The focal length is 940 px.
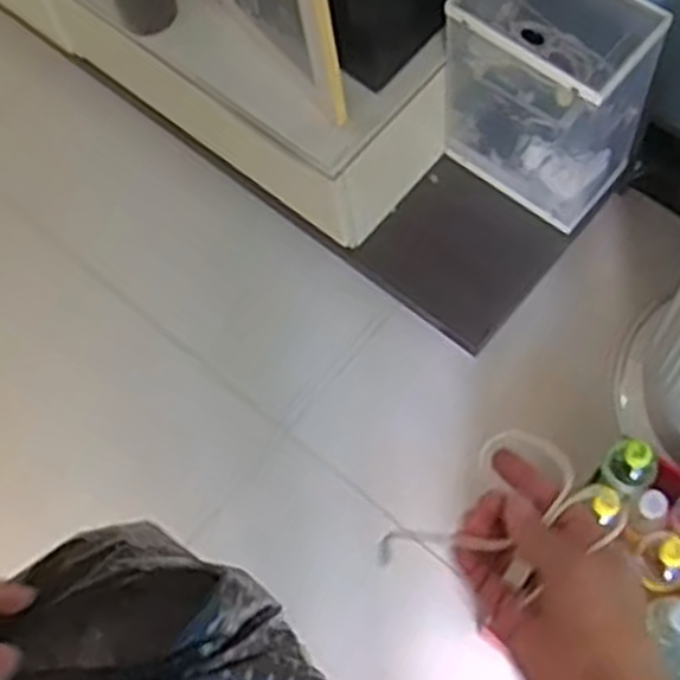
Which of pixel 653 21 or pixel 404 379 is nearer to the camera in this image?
pixel 653 21

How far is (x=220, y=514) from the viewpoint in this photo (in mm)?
1348

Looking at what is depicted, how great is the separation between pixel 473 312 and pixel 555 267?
141mm

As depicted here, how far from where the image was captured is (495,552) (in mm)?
494

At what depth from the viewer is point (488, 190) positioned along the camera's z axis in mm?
1422

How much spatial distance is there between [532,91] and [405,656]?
74.5 cm

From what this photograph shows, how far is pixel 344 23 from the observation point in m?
1.115

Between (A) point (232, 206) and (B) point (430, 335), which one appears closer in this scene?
(B) point (430, 335)

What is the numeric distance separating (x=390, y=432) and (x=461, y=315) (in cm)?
20.3

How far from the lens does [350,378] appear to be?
1.386m

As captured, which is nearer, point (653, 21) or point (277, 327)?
point (653, 21)

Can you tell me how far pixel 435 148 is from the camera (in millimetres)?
1390

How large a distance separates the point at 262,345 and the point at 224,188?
10.90 inches

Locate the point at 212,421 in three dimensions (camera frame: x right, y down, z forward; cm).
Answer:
(-19.5, 12.4, 146.2)

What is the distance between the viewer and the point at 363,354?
4.564ft

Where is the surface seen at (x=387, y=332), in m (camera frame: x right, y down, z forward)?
(0.071, -0.011, 1.390)

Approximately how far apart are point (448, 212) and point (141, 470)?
614 mm

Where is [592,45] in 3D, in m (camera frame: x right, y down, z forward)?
(0.309, -0.360, 1.133)

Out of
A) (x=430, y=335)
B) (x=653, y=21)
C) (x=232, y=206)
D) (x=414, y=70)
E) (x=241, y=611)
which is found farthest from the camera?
(x=232, y=206)

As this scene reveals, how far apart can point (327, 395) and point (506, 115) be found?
47.2 cm

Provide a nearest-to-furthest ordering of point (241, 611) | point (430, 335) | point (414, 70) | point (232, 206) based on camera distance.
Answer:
point (241, 611)
point (414, 70)
point (430, 335)
point (232, 206)

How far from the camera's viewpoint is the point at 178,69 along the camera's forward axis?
132.7 cm

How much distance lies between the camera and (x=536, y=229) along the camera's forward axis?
1396mm
